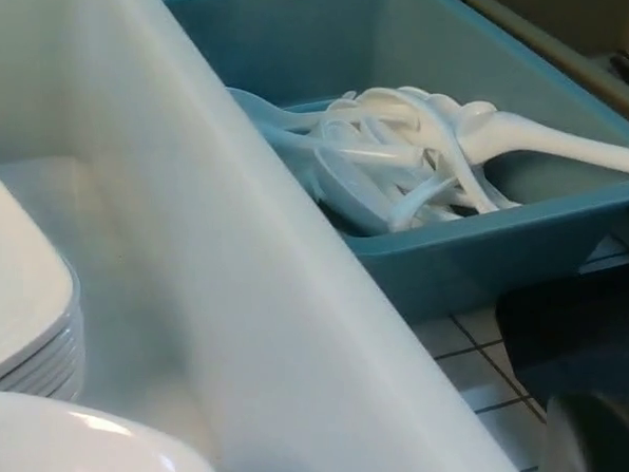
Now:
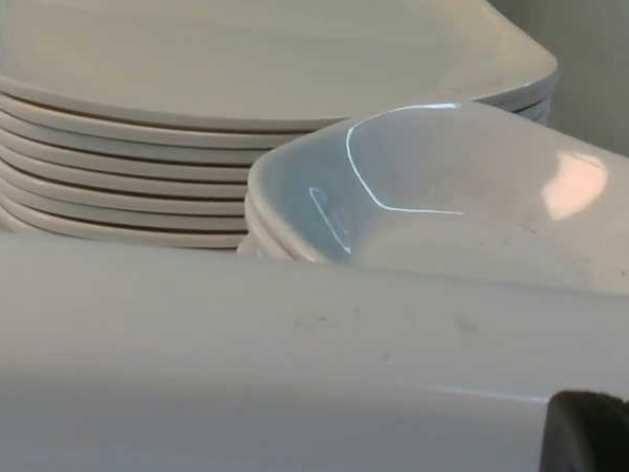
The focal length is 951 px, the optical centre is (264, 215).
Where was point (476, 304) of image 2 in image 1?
out of view
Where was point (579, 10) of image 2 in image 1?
[111, 143]
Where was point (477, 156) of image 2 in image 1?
[5, 447]
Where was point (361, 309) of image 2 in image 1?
out of view
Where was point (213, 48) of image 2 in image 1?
out of view
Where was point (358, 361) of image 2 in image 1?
out of view
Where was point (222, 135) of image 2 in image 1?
out of view
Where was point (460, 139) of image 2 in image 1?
out of view
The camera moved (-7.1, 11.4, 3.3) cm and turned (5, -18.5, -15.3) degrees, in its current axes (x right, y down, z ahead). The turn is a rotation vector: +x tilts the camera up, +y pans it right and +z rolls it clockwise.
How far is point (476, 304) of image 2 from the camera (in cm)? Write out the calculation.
In image 1: out of view, so can't triangulate
Depth ≈ 14.0 cm
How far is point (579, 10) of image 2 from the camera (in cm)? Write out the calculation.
In image 1: (111, 143)
Lens distortion: small
Without the rotation = (111, 143) rotated by (-5, 18.5, 15.3) degrees = (431, 229)
Parallax in y = 229 - 10 = 219 px
Pixels from centre = 229 - 215 = 14 px
Depth = (focal length × move down - pixels from centre × move ahead) / parallax = (951 × 11.4 - 14 × 3.3) / 219 = (10841.4 - 46.2) / 219 = 10795.2 / 219 = 49.3 cm
